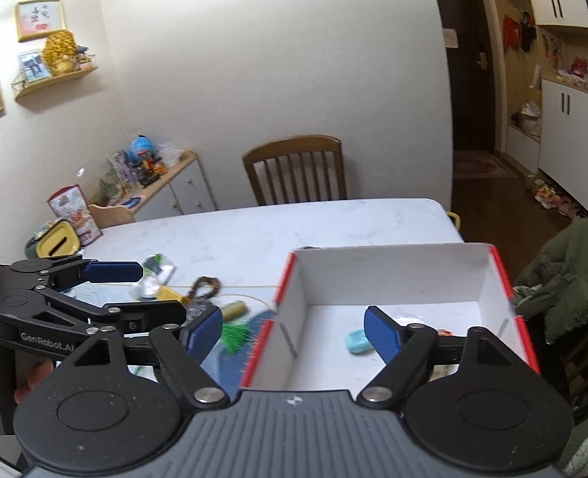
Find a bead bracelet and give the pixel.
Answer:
[206,286]

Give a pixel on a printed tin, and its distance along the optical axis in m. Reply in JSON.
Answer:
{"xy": [73, 213], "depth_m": 0.799}

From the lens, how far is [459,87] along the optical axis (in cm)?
217.8

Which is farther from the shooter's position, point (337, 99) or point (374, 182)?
point (374, 182)

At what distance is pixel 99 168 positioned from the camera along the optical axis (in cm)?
105.3

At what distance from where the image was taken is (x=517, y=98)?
186.0cm

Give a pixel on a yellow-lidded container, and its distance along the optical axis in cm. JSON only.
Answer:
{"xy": [58, 244], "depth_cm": 73.8}

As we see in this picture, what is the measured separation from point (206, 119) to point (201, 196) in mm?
402

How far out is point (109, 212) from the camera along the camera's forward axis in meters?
0.919

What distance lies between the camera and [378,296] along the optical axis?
0.403m

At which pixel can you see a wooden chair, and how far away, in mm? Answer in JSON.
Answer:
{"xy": [297, 167], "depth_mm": 1299}

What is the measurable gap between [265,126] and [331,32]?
0.542m

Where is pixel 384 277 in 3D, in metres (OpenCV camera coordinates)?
(0.125, 0.053, 0.382)

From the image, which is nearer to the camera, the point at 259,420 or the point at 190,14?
the point at 259,420

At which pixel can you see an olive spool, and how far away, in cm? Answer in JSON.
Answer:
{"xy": [235, 309], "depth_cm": 44.8}

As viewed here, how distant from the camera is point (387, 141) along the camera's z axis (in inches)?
48.35

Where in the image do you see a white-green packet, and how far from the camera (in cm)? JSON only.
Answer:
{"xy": [159, 270], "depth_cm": 58.2}

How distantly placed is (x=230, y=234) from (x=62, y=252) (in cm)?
65.9

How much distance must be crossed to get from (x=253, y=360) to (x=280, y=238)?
38.3 centimetres

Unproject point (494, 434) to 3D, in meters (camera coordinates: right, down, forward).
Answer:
(0.039, 0.038, 0.035)

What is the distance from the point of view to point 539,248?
1305 mm

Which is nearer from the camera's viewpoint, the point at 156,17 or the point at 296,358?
the point at 296,358

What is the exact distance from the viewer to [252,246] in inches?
24.60
